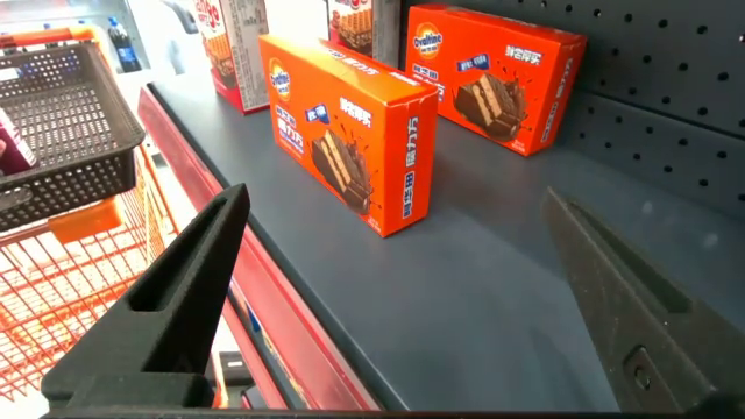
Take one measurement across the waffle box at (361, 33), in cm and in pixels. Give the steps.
Physical size ≈ 9.2 cm
Endpoints: (330, 33), (398, 33)
Apparent size = 398 - 330 = 68 px
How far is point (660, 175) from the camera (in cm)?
31.5
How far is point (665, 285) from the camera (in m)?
0.084
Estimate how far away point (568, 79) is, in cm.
32.3
